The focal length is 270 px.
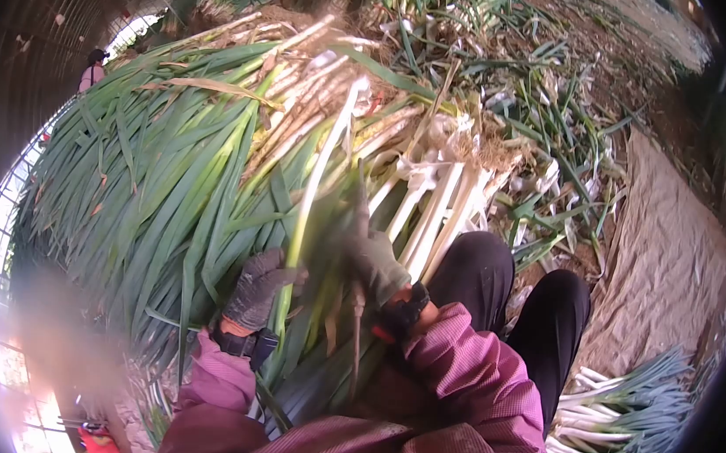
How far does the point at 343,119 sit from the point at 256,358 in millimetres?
392

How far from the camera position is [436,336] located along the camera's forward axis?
29.4 centimetres

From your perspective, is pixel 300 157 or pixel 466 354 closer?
pixel 466 354

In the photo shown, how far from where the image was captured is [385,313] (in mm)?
346

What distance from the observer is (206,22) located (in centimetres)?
255.7

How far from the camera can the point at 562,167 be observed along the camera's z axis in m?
0.740

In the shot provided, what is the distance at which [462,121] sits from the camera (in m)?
0.516

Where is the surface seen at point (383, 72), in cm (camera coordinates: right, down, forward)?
(5.4, -35.3, 54.9)

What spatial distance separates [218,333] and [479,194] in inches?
18.88

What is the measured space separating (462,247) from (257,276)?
321 millimetres

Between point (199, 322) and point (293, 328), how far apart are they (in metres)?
0.176

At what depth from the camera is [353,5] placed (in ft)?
3.537

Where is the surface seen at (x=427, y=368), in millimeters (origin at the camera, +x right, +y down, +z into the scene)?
(88, 189, 315)

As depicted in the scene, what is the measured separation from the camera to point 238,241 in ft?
1.424

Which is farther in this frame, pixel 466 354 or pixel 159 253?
pixel 159 253

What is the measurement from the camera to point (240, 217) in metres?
0.450

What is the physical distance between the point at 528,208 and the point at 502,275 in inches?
18.45

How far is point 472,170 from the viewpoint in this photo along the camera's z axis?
466 mm

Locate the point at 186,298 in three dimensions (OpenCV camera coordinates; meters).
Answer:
(-0.298, 0.131, 0.377)

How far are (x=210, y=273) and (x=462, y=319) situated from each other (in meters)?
0.395
